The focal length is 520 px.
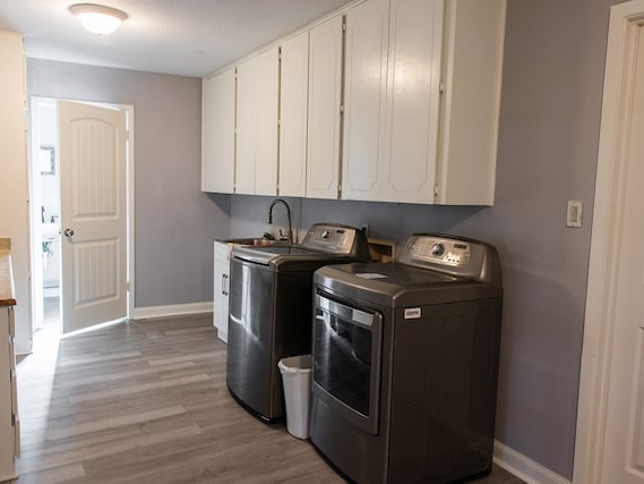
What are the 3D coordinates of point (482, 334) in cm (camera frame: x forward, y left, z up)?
(237, -73, -42)

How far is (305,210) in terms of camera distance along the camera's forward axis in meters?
4.28

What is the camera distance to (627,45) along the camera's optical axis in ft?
6.72

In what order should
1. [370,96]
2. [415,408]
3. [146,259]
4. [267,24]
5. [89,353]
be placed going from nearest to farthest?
[415,408]
[370,96]
[267,24]
[89,353]
[146,259]

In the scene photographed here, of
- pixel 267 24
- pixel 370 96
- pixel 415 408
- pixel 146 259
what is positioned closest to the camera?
pixel 415 408

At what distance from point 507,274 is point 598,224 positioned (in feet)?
1.65

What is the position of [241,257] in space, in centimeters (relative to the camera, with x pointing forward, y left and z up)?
(314, 49, -10)

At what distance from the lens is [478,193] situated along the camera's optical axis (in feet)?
8.35

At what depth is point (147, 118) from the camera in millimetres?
5074

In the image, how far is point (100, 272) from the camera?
16.0 ft

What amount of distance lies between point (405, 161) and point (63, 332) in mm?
3523

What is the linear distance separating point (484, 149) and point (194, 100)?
359cm

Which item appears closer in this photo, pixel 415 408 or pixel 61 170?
pixel 415 408

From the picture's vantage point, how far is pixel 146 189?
515 centimetres

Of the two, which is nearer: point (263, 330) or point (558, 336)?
point (558, 336)

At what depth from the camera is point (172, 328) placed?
4.89 metres

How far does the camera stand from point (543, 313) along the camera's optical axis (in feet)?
7.75

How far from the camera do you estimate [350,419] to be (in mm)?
2344

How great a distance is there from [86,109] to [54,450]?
9.98 feet

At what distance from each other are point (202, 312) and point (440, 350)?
3.76m

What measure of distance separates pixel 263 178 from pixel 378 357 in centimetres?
228

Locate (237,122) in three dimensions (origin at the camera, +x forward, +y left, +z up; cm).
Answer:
(452, 74, 104)

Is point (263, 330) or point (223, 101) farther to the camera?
point (223, 101)
